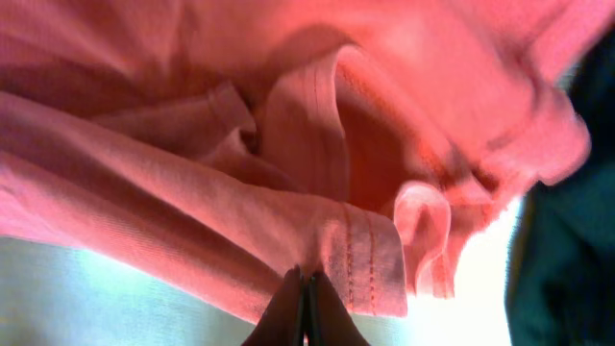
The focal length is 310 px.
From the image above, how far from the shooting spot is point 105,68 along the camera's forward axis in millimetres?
160

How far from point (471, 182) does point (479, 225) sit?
0.083 feet

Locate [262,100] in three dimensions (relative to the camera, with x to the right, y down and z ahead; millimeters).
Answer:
(-20, -34, 149)

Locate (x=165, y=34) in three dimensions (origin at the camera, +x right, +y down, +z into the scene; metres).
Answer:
(-0.066, -0.066, 0.147)

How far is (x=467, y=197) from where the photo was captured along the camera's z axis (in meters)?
0.143

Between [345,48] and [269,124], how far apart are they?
0.159 ft

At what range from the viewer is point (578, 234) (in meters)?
0.136

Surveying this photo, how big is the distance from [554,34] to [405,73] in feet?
0.179

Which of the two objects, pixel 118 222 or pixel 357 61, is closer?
pixel 357 61

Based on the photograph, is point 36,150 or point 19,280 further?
point 19,280

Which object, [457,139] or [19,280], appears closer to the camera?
[457,139]

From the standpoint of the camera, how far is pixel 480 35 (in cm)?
12.0

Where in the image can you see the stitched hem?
(360, 259)

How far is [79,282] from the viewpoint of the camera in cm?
23.7

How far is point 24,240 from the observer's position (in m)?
0.230

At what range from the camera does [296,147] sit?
148 millimetres

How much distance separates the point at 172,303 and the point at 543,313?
9.01 inches

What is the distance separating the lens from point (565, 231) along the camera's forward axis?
139 millimetres
